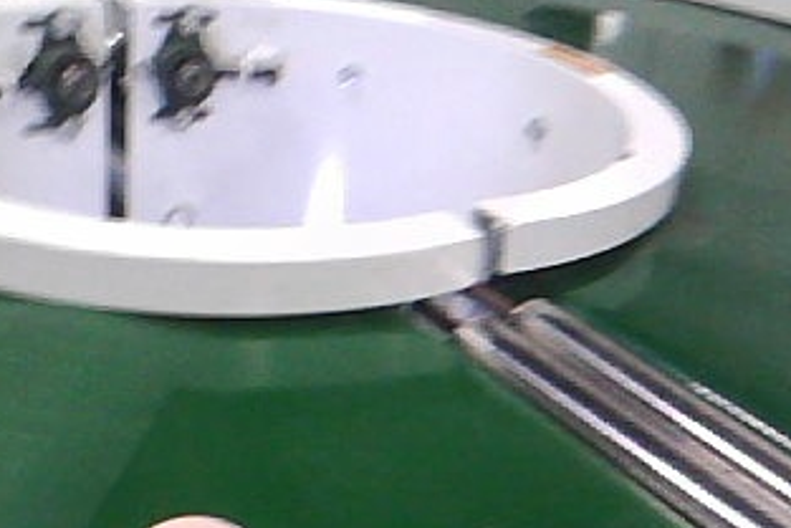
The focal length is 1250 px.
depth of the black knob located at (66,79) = 1067 mm
